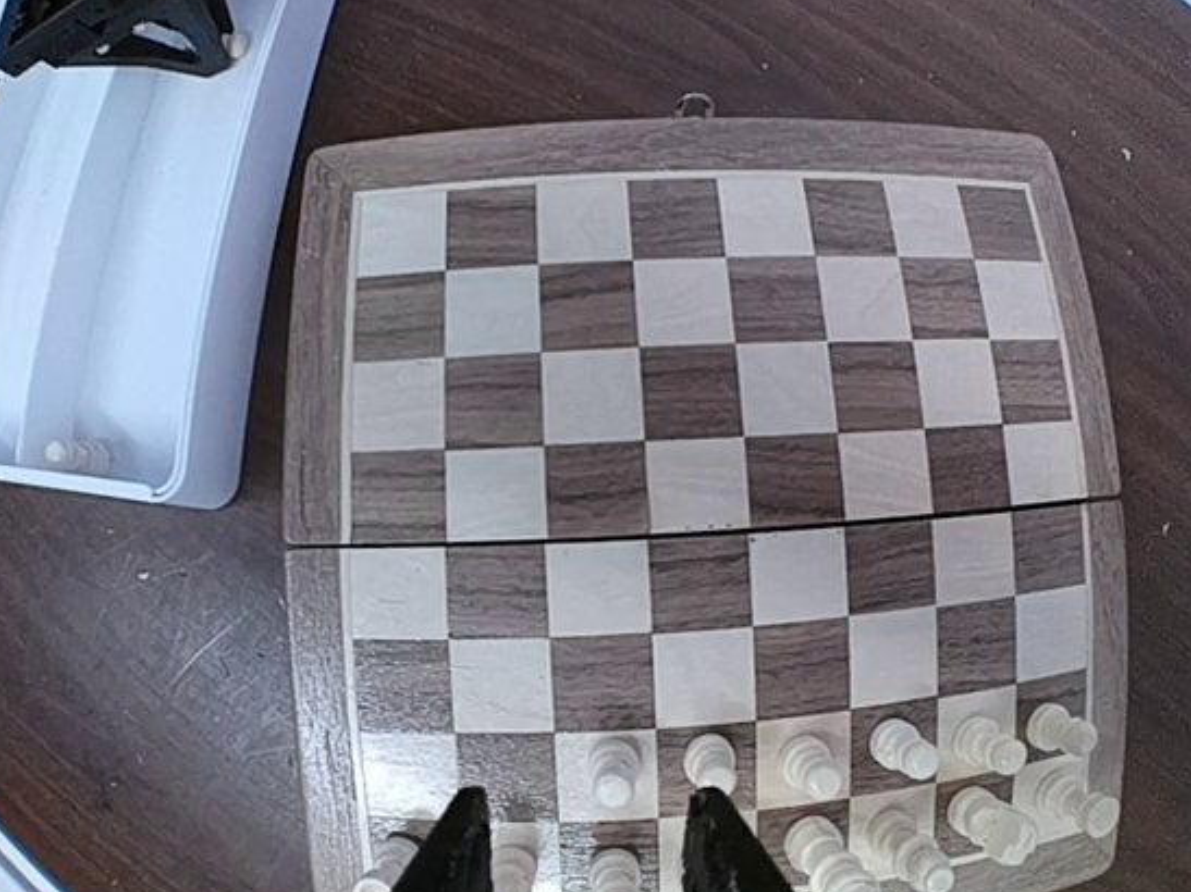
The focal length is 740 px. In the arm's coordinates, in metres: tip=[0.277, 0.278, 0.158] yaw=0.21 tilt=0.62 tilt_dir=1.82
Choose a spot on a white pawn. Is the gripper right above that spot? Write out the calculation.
White pawn: at (898, 745)
Spot straight below the gripper: (602, 695)
Offset right in the image ≈ 0.090 m
Offset up in the image ≈ -0.021 m
Image right, in the arm's axes = (cos(yaw), sin(yaw)) = (cos(0.21), sin(0.21)) = (0.978, 0.208)
Image up, in the arm's axes = (-sin(yaw), cos(yaw)) = (-0.208, 0.978)
Move = offset right × image right + offset up × image up = 0.090 × (0.978, 0.208) + (-0.021) × (-0.208, 0.978) = (0.092, -0.002) m
Goal = tip + move = (0.277, 0.278) + (0.092, -0.002) = (0.369, 0.276) m
Distance to move = √(0.092² + (-0.002)²) = 0.092 m
Lined up (within 0.02 m)? 0.092 ≥ 0.02, so no
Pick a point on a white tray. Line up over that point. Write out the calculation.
White tray: at (99, 292)
Spot straight below the gripper: (602, 695)
Offset right in the image ≈ -0.207 m
Offset up in the image ≈ 0.150 m
Image right, in the arm's axes = (cos(yaw), sin(yaw)) = (cos(0.21), sin(0.21)) = (0.978, 0.208)
Image up, in the arm's axes = (-sin(yaw), cos(yaw)) = (-0.208, 0.978)
Move = offset right × image right + offset up × image up = -0.207 × (0.978, 0.208) + 0.150 × (-0.208, 0.978) = (-0.234, 0.104) m
Goal = tip + move = (0.277, 0.278) + (-0.234, 0.104) = (0.043, 0.382) m
Distance to move = √((-0.234)² + 0.104²) = 0.256 m
Lined up before the move (within 0.02 m)? 0.256 ≥ 0.02, so no
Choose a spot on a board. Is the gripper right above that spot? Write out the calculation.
Board: at (700, 425)
Spot straight below the gripper: (602, 695)
Offset right in the image ≈ 0.033 m
Offset up in the image ≈ 0.081 m
Image right, in the arm's axes = (cos(yaw), sin(yaw)) = (cos(0.21), sin(0.21)) = (0.978, 0.208)
Image up, in the arm's axes = (-sin(yaw), cos(yaw)) = (-0.208, 0.978)
Move = offset right × image right + offset up × image up = 0.033 × (0.978, 0.208) + 0.081 × (-0.208, 0.978) = (0.015, 0.086) m
Goal = tip + move = (0.277, 0.278) + (0.015, 0.086) = (0.292, 0.364) m
Distance to move = √(0.015² + 0.086²) = 0.087 m
Lined up (within 0.02 m)? 0.087 ≥ 0.02, so no
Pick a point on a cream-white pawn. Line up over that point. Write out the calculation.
Cream-white pawn: at (1052, 729)
Spot straight below the gripper: (602, 695)
Offset right in the image ≈ 0.148 m
Offset up in the image ≈ -0.025 m
Image right, in the arm's axes = (cos(yaw), sin(yaw)) = (cos(0.21), sin(0.21)) = (0.978, 0.208)
Image up, in the arm's axes = (-sin(yaw), cos(yaw)) = (-0.208, 0.978)
Move = offset right × image right + offset up × image up = 0.148 × (0.978, 0.208) + (-0.025) × (-0.208, 0.978) = (0.150, 0.006) m
Goal = tip + move = (0.277, 0.278) + (0.150, 0.006) = (0.427, 0.284) m
Distance to move = √(0.150² + 0.006²) = 0.150 m
Lined up before the move (within 0.02 m)? 0.150 ≥ 0.02, so no
